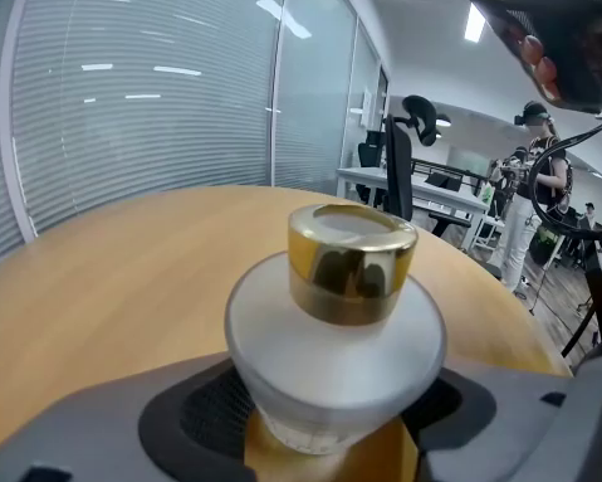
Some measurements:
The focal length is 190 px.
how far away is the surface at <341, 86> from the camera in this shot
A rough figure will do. 1.47 m
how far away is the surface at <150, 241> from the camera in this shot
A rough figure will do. 0.24 m
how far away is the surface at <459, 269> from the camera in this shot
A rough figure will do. 0.20 m
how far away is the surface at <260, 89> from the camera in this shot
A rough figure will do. 0.84 m
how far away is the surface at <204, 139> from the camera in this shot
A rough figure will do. 0.71 m
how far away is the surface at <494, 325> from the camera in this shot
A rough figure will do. 0.11 m
